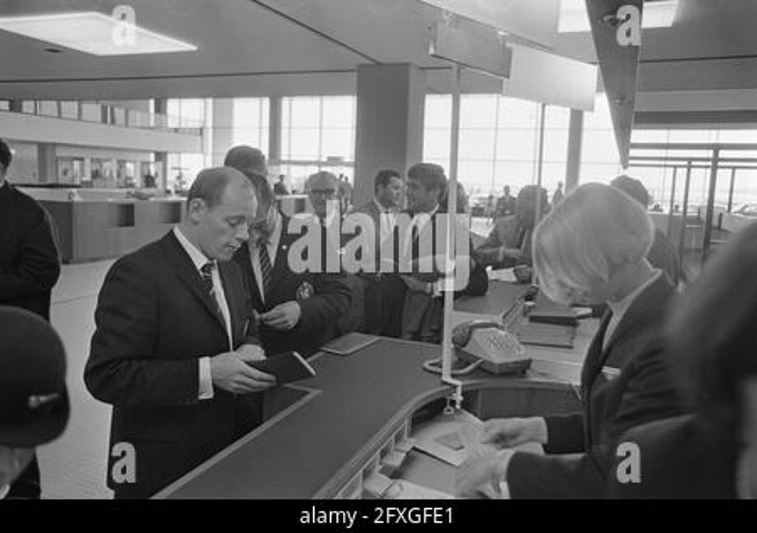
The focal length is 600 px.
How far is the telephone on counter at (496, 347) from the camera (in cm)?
216.0
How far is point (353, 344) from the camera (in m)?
2.502
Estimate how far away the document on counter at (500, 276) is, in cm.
491.4
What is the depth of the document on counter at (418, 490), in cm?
154.1
